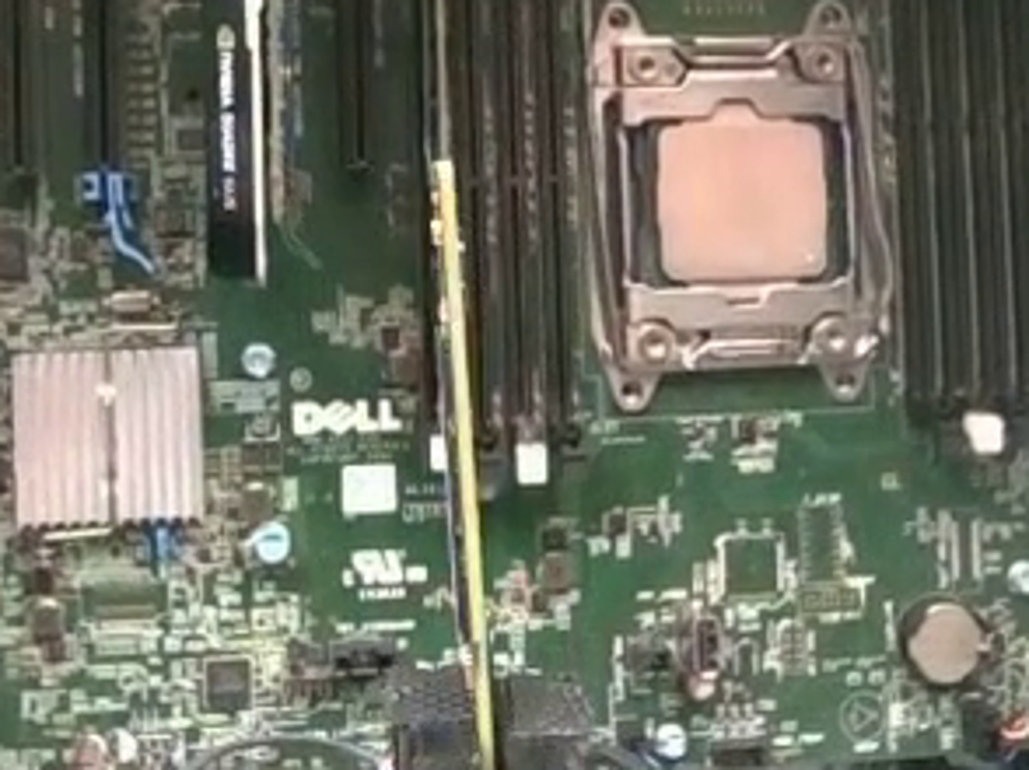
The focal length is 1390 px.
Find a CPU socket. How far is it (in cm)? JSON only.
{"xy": [740, 257], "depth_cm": 34.8}
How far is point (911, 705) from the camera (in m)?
0.35
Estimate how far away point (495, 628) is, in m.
0.35
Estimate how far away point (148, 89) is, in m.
0.34
